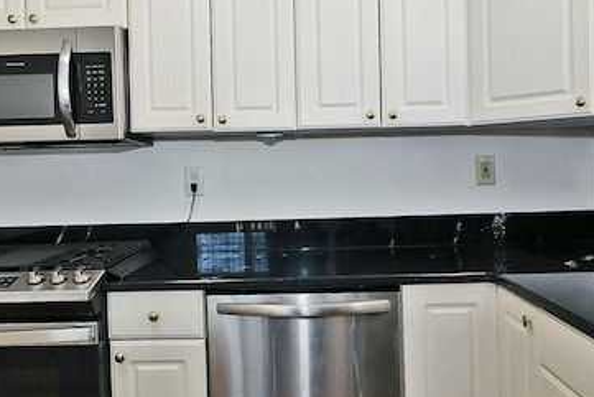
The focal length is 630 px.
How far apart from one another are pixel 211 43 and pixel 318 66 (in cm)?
37

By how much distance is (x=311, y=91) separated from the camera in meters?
2.13

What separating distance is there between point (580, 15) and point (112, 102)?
1.46m

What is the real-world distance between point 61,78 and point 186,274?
0.75 metres

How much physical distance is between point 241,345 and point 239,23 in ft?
3.47

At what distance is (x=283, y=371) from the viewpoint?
6.03 feet

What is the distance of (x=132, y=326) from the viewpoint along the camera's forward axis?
73.2 inches

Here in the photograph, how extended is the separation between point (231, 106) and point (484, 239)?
43.5 inches

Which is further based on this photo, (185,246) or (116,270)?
(185,246)

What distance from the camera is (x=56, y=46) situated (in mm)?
2065

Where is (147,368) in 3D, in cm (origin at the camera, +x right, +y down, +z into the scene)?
(-45, 51, 186)

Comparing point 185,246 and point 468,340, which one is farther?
point 185,246

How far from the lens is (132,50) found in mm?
2125

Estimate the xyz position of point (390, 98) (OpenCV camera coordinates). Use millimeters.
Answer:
(315, -337, 2135)

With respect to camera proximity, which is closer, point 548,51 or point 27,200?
point 548,51

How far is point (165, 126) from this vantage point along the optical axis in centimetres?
213

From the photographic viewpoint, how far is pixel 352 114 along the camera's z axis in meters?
2.14

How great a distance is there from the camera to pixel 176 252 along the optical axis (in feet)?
8.03

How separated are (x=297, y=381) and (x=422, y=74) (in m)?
1.08

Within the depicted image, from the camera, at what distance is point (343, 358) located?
1840mm

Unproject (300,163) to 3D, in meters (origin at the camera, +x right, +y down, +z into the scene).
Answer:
(0.01, -0.13, 2.47)
